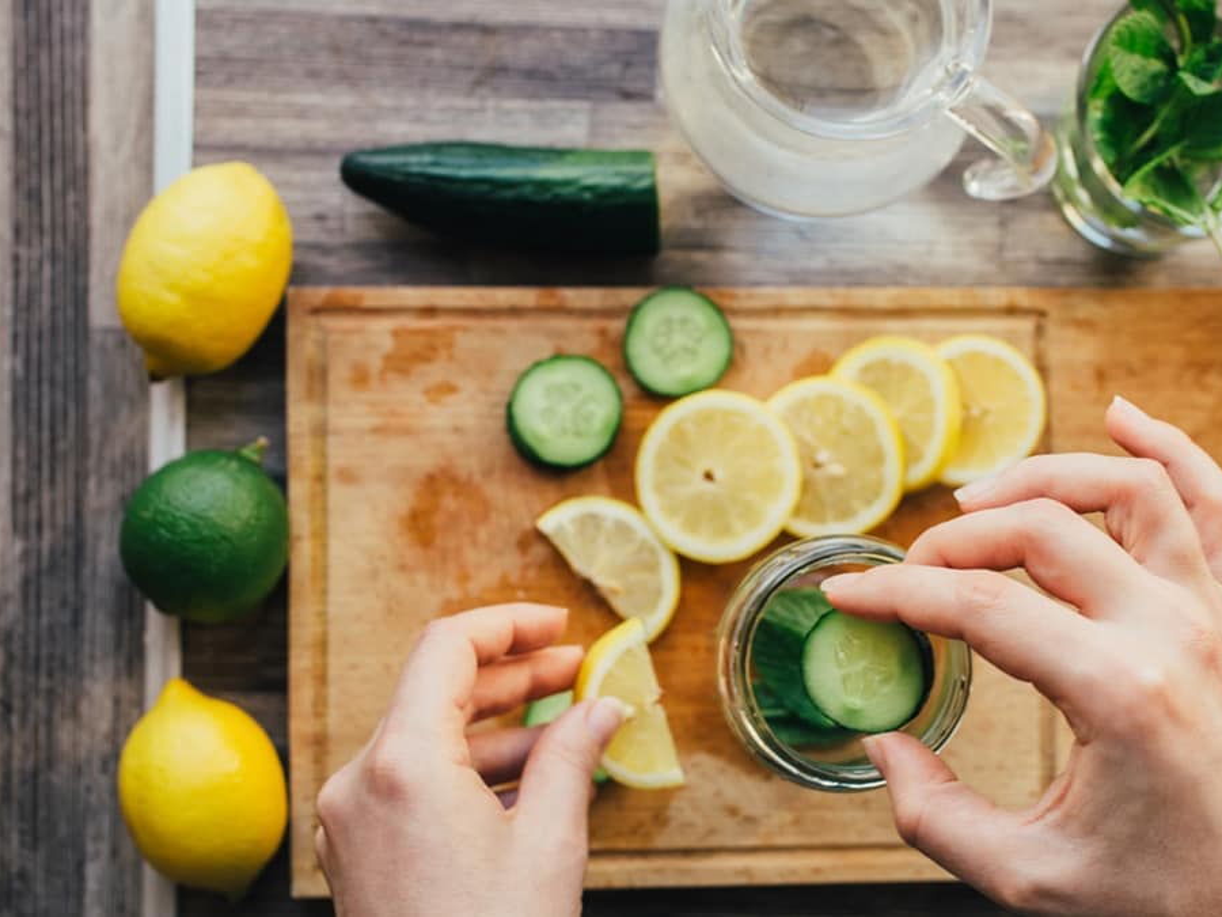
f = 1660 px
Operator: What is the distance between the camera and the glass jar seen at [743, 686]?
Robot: 566 mm
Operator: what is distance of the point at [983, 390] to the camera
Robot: 644 mm
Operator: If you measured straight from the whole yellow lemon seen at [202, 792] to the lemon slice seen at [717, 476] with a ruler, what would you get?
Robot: 220 mm
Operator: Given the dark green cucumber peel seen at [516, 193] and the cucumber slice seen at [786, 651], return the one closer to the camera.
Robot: the cucumber slice
